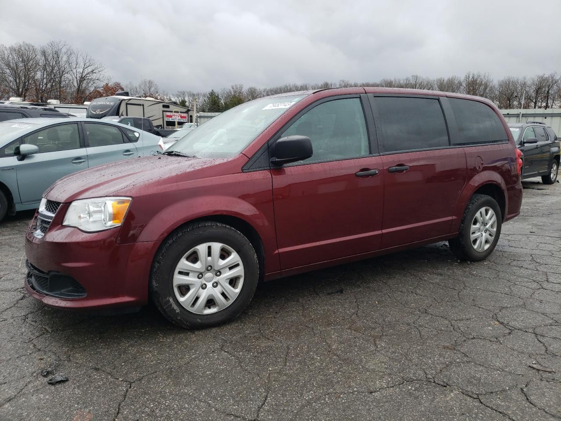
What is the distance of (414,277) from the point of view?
13.8ft

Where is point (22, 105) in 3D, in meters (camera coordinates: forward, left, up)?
(16.17, 9.43, 3.85)

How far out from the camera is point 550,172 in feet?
41.8

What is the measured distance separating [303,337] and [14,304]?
2.28 metres

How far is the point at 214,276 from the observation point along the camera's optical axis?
2984 millimetres

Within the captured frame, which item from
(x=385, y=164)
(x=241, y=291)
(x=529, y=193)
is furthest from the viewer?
(x=529, y=193)

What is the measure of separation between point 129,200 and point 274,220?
102 centimetres

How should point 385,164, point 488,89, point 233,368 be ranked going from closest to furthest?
point 233,368 → point 385,164 → point 488,89

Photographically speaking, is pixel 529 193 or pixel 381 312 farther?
pixel 529 193

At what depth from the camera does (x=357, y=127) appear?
3.71 m

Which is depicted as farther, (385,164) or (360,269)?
(360,269)

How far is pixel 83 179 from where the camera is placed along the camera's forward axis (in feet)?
10.4

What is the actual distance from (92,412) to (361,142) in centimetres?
271

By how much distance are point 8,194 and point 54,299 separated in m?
4.32

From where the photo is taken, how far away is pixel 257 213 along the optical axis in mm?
3129

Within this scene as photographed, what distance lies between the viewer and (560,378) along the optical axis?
8.16 ft

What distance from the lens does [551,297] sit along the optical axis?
3.71 m

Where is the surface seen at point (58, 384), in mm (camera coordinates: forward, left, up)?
(2379, 1193, -936)

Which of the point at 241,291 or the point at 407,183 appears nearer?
the point at 241,291

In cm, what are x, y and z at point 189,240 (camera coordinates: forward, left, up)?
(286, 59, -20)

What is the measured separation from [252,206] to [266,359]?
1.03 meters

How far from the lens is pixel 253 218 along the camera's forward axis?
3.12 meters

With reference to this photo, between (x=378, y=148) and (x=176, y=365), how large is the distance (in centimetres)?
234
